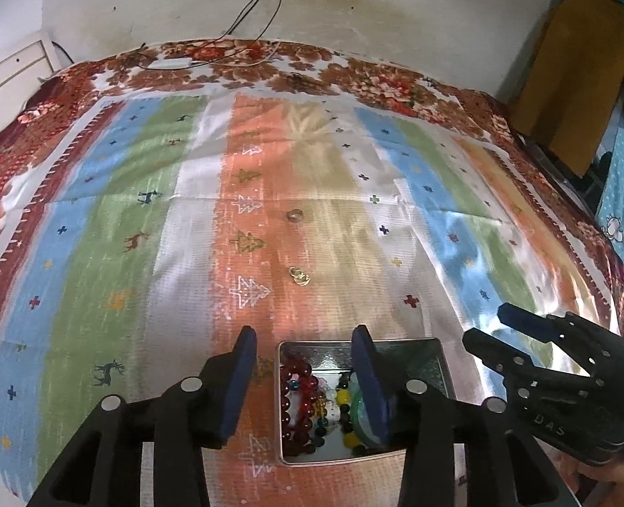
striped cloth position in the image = (117, 239)
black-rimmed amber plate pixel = not in frame
